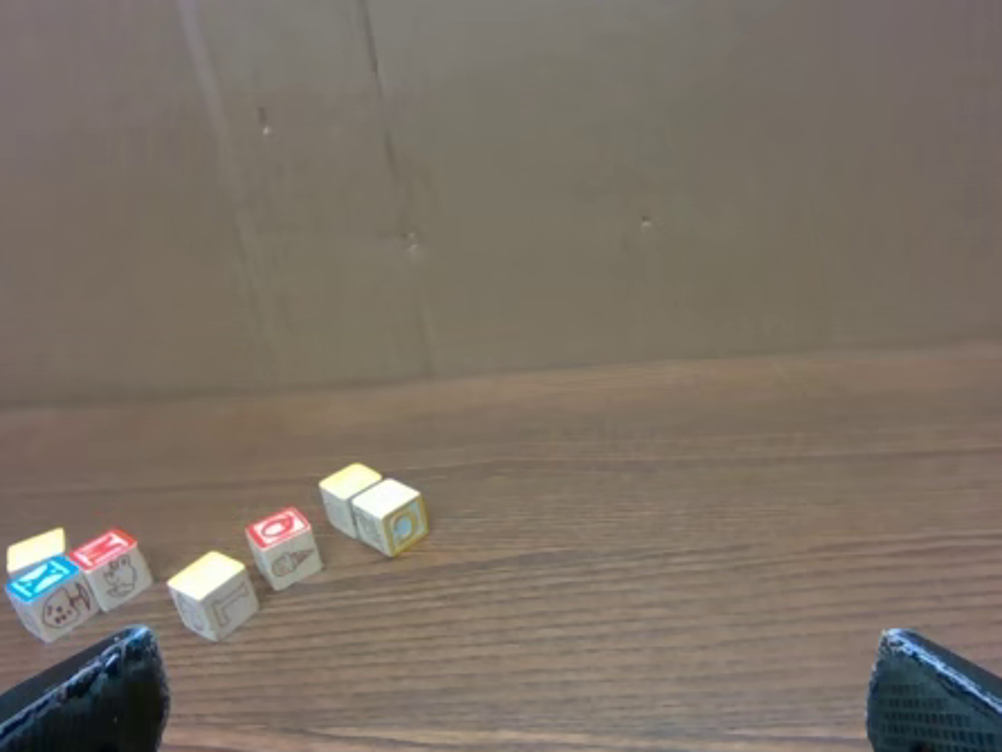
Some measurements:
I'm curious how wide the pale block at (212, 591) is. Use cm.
about 3.9 cm
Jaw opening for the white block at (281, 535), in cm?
about 3.3 cm
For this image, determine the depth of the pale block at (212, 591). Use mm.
about 370 mm
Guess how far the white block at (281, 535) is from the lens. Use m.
about 0.407 m
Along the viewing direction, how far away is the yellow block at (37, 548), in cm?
about 42.5 cm
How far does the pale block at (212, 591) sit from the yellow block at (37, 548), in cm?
about 13.8 cm
